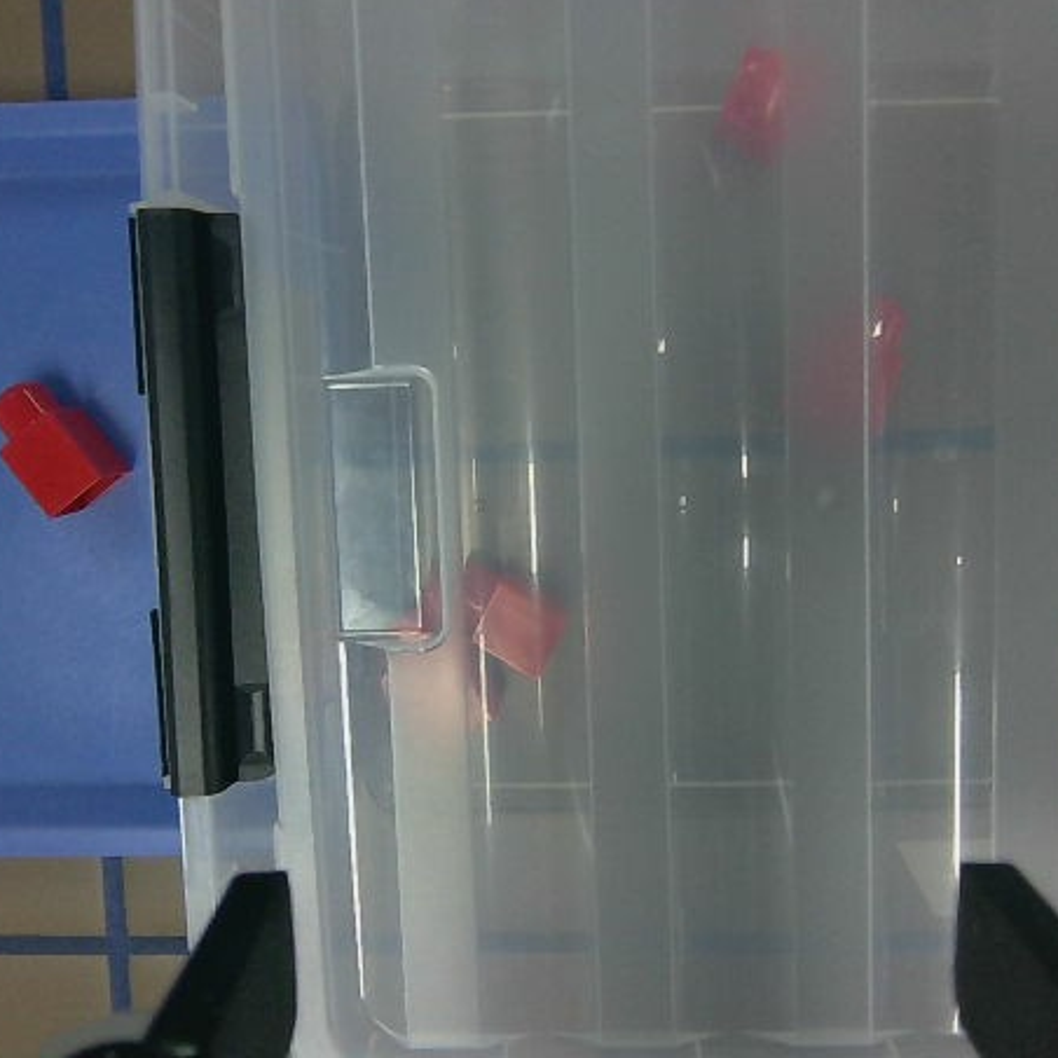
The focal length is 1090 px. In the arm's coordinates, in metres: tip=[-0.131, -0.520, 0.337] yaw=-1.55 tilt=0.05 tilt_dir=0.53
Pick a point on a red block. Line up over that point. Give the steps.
Red block: pixel (66, 462)
Going straight down, the gripper lands at: (586, 581)
Gap right in the image ≈ -0.216 m
Gap up in the image ≈ 0.059 m
Image right, in the arm's axes = (cos(yaw), sin(yaw)) = (cos(-1.55), sin(-1.55)) = (0.021, -1.000)
Image up, in the arm's axes = (-sin(yaw), cos(yaw)) = (1.000, 0.021)
Move = gap right · image right + gap up · image up = -0.216 · (0.021, -1.000) + 0.059 · (1.000, 0.021) = (0.054, 0.217) m
New position = tip + move = (-0.131, -0.520) + (0.054, 0.217) = (-0.077, -0.303) m
Distance to move = √(0.054² + 0.217²) = 0.224 m
Lined up before moving (within 0.02 m)? 0.224 ≥ 0.02, so no
